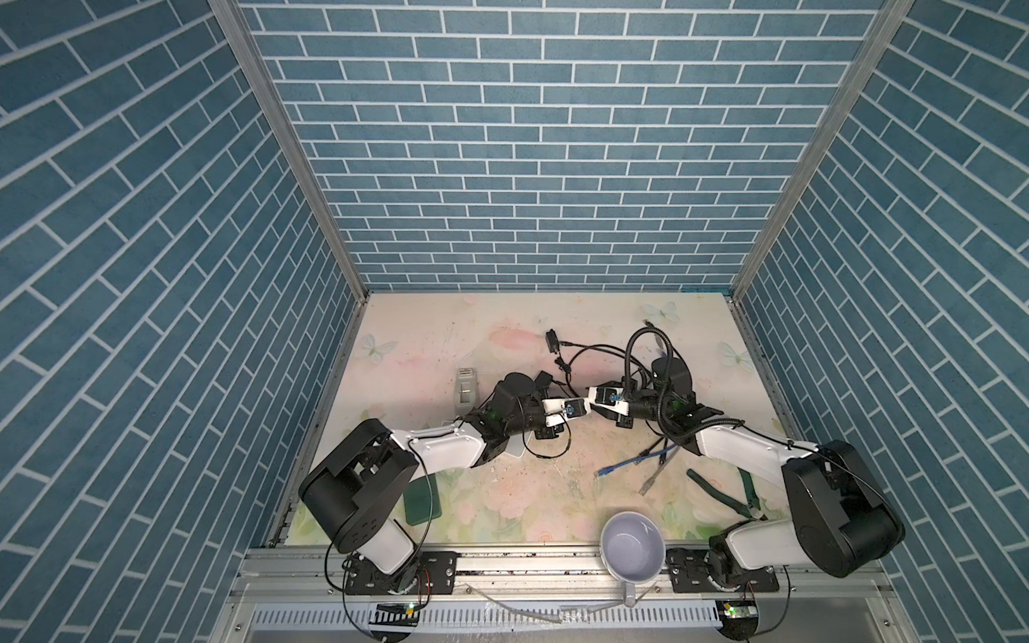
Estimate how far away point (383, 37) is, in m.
0.760
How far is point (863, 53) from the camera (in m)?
0.768
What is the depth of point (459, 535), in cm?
80.0
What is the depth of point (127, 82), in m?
0.551
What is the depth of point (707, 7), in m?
0.725
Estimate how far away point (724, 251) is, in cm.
116.8
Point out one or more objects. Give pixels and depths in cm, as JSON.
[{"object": "lavender mug", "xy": [633, 545], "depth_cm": 78.1}]
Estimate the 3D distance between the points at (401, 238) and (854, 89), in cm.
110.7
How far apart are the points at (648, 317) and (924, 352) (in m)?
0.609
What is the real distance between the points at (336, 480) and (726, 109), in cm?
101.0
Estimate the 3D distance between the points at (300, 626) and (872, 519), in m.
0.899
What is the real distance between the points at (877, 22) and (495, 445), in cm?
105.0
